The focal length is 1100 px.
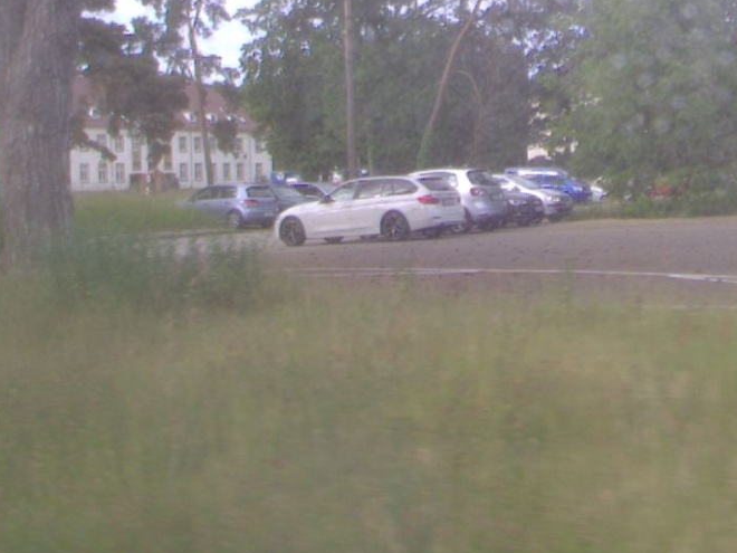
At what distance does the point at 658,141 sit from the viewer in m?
27.0

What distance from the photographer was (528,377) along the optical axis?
5.46m

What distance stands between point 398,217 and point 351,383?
1809 cm

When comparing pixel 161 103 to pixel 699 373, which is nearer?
pixel 699 373

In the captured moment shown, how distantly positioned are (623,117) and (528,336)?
2248 cm

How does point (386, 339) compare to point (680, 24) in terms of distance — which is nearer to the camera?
point (386, 339)

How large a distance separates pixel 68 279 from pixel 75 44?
12.0 ft

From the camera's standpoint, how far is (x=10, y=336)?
8.36 m

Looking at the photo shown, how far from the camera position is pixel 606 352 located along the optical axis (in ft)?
21.5

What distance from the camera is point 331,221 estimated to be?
25.0 meters

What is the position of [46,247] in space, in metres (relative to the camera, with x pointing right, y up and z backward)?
(-2.70, 0.25, -9.54)

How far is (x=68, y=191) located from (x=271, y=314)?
450 centimetres

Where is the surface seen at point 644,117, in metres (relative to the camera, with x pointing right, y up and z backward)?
(7.49, 4.12, -28.93)

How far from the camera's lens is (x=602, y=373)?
19.6ft

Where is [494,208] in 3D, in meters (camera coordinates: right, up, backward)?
(3.04, 1.58, -26.08)

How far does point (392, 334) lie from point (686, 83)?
20.8m

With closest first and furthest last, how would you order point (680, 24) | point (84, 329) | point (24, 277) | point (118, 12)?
point (84, 329), point (24, 277), point (680, 24), point (118, 12)

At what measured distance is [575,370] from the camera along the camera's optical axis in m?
6.07

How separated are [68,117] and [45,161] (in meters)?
0.54

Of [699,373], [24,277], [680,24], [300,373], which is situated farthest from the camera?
[680,24]

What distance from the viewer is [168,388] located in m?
6.45

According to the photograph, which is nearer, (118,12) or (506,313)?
(506,313)

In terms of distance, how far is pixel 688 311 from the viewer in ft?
27.6
